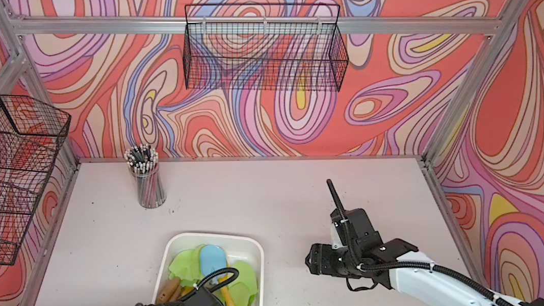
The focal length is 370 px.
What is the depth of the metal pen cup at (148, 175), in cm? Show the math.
Opposite edges: (137, 144), (159, 206)
True span ≈ 19.5 cm
Span in pixels = √((159 − 137)² + (206 − 144)²) = 66 px
Distance from the camera = focal length × true span / span in pixels = 370 × 19.5 / 66 = 109.3 cm
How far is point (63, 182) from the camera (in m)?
1.219
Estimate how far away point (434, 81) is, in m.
1.053
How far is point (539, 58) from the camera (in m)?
0.815
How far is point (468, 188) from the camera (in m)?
1.068
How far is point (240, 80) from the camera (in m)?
1.057
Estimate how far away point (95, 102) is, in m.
1.095
